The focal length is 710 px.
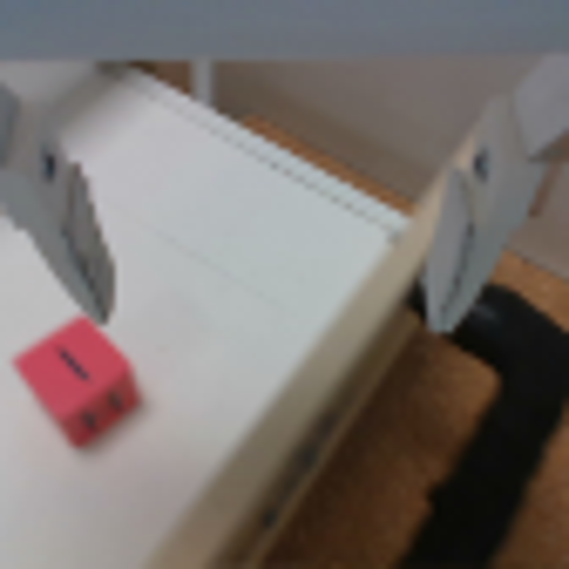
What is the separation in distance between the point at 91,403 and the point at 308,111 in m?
0.330

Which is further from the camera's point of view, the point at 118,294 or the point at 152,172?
the point at 152,172

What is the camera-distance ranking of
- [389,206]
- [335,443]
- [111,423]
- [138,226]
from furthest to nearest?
1. [389,206]
2. [335,443]
3. [138,226]
4. [111,423]

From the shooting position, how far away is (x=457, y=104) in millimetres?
462

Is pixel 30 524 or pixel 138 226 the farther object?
pixel 138 226

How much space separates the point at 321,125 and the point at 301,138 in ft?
0.087

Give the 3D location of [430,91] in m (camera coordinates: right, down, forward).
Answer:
(0.091, -0.127, 0.467)

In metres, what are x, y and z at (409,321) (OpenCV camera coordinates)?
(0.066, 0.020, 0.396)

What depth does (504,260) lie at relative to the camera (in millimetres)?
506

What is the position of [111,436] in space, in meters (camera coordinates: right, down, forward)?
(-0.077, 0.065, 0.306)

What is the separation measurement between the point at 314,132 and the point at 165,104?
0.548 ft

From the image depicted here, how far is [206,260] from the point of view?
0.358 metres

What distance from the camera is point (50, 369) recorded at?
0.931 feet

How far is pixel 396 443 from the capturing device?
17.02 inches

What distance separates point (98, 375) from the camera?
0.930ft

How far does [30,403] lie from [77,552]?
2.66 inches

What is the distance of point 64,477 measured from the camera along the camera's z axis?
0.969 ft

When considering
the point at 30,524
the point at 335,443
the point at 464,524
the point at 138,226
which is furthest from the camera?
the point at 335,443

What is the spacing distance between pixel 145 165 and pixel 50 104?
0.240ft

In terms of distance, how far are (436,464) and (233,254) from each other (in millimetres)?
181

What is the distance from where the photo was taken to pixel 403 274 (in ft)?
0.924

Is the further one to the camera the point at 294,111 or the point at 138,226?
the point at 294,111

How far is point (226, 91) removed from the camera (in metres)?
0.580
